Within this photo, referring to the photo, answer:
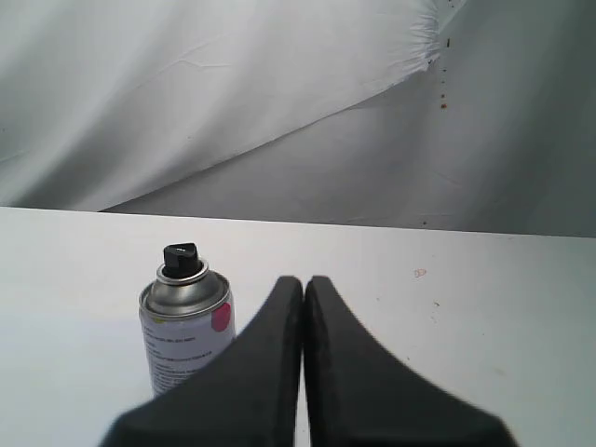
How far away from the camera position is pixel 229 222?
2.417ft

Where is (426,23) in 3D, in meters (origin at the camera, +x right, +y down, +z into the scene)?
(0.227, -0.319, 0.811)

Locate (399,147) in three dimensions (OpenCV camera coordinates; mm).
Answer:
(213, -122, 962)

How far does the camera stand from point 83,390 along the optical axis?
404mm

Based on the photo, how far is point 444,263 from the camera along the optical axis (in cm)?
59.9

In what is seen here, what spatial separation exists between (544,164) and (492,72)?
216 mm

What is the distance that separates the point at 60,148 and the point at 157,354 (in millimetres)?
929

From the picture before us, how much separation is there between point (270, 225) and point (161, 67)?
18.62 inches

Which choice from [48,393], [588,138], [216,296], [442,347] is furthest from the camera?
[588,138]

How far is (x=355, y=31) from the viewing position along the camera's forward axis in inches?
34.41

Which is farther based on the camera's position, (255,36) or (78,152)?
(78,152)

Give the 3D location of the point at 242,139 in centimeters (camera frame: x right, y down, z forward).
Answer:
(-12.0, -14.6, 100.5)

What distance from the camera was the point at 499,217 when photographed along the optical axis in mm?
981

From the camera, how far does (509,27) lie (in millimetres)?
846

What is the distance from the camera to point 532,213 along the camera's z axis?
96.7cm

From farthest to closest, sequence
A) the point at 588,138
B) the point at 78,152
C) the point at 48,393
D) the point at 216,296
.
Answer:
1. the point at 78,152
2. the point at 588,138
3. the point at 48,393
4. the point at 216,296

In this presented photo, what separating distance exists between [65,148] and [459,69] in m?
0.875

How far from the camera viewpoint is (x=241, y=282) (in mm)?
565

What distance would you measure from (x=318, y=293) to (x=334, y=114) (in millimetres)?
867

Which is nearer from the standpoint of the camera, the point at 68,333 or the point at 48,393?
the point at 48,393

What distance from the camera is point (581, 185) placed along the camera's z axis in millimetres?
928

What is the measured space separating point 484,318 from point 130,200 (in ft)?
2.882
